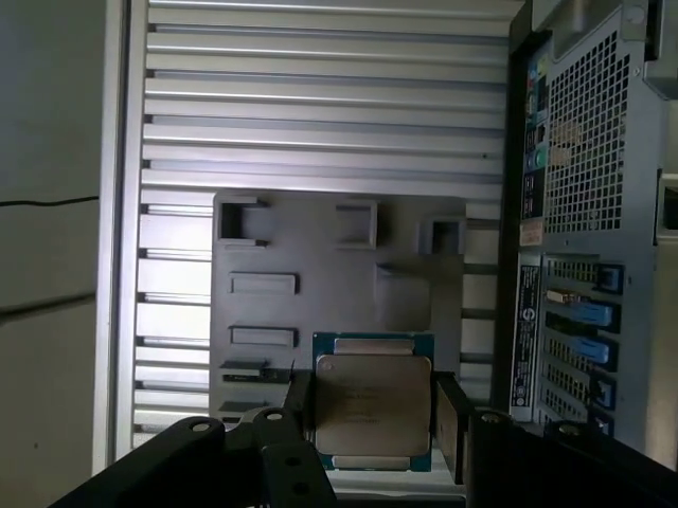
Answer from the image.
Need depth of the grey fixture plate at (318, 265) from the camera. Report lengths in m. 0.363 metres
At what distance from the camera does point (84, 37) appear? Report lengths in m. 1.199 metres
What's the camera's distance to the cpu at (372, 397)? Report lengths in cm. 15.5 centimetres
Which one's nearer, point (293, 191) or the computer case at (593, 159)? the computer case at (593, 159)
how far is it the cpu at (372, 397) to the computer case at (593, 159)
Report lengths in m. 0.199 metres
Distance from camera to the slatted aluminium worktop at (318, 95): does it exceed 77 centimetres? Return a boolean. false
